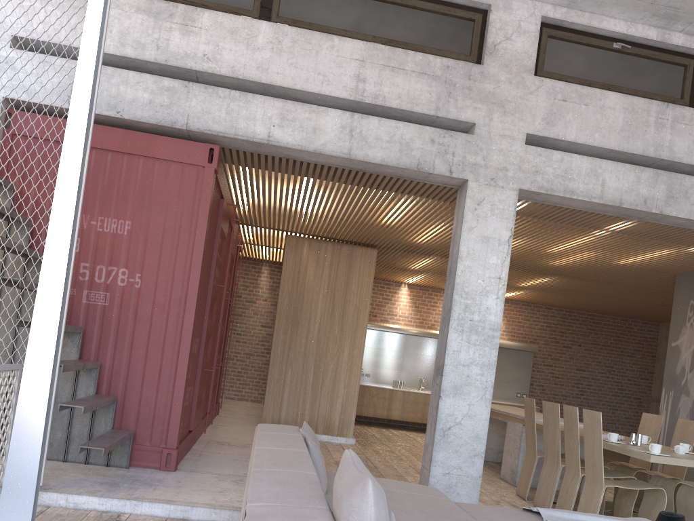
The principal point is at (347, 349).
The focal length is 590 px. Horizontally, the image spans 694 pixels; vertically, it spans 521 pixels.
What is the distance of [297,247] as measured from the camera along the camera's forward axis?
9.50 m

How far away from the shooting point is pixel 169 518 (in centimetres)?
444

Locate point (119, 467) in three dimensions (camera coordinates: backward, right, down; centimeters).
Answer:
(-541, -207, 107)

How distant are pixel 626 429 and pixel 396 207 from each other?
10202 mm

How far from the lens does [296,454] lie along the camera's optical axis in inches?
129

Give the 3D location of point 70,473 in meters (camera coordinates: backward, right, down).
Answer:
(-4.98, -2.32, 1.03)

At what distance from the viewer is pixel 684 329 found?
8.52 m

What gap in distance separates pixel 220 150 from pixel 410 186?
199cm

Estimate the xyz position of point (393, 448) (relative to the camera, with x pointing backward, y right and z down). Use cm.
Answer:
(-983, 77, 162)

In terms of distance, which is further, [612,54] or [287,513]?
[612,54]

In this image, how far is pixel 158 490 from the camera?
480 cm

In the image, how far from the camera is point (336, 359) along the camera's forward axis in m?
9.58

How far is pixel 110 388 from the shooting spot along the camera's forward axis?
5.51 m

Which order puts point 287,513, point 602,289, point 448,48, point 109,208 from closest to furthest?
1. point 287,513
2. point 109,208
3. point 448,48
4. point 602,289

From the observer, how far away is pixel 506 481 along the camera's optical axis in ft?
26.3

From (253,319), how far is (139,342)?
783cm

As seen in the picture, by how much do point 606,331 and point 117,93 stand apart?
12.5m

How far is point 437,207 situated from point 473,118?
4.43 feet

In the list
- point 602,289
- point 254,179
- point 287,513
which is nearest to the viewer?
point 287,513

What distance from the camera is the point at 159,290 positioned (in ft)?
18.2

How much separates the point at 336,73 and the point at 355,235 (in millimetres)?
3729

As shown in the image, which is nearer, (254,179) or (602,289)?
(254,179)
